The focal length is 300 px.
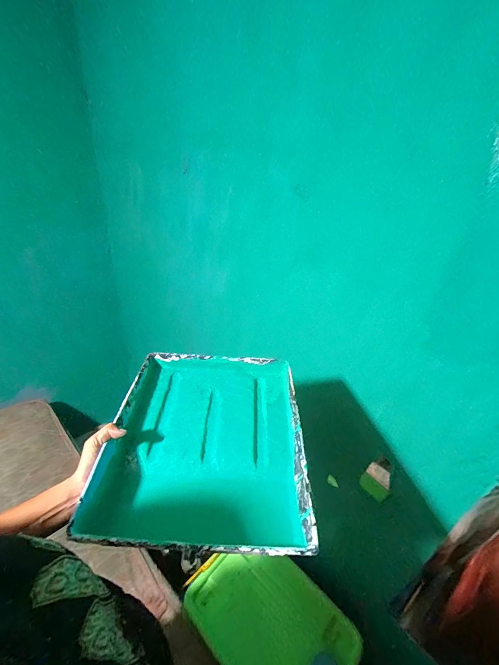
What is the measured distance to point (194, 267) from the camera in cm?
73.3

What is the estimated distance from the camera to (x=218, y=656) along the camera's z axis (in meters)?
0.95

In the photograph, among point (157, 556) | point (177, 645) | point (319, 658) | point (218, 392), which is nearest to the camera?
point (218, 392)

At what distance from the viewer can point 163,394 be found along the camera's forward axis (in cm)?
56.6

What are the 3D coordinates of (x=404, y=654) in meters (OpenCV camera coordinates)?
(0.471, 0.980, 0.908)

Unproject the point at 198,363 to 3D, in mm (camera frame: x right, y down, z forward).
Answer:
(-105, 63, 615)

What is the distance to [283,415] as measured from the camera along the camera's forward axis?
21.35 inches

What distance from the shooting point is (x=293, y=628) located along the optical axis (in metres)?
0.95

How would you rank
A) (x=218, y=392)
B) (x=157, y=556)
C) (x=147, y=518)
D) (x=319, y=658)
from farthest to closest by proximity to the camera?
1. (x=157, y=556)
2. (x=319, y=658)
3. (x=218, y=392)
4. (x=147, y=518)

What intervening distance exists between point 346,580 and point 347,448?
0.49 metres

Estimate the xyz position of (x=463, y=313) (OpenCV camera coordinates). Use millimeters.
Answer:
(446, -40, 622)

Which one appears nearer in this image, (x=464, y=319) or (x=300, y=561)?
(x=464, y=319)

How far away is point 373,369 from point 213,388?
436 millimetres

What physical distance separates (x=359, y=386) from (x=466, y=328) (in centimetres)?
27.7

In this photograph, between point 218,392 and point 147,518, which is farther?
point 218,392

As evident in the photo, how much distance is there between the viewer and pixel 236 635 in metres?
0.97

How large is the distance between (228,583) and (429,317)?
1093 mm

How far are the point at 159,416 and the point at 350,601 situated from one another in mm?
1015

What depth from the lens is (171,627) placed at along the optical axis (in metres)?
1.03

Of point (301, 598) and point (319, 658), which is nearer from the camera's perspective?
point (319, 658)

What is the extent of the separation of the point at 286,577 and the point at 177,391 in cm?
91.9

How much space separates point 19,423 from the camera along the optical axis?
157.5 centimetres

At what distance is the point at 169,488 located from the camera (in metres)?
0.44
